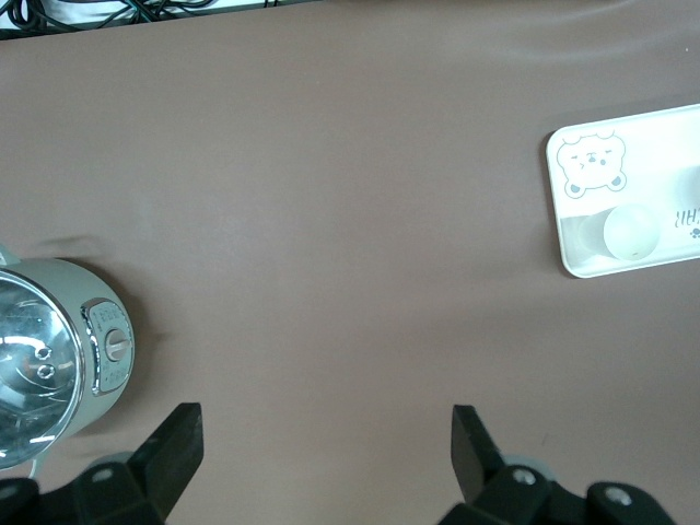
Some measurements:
Based on this photo, what's the distance between the surface at 111,252 and the tray near 614,153? No need to be exact. If something is missing from the image, reply 'NOT_FOUND'.

Estimated: 75 cm.

For this image, determine the depth of the surface at 503,319. No need to be exact.

I'd say 63 cm.

what depth is the surface at 412,61 at
No need to be exact.

61 cm from the camera.

Give the pixel coordinates of the cup. If something is missing from the image, reply 'NOT_FOUND'.

631,232

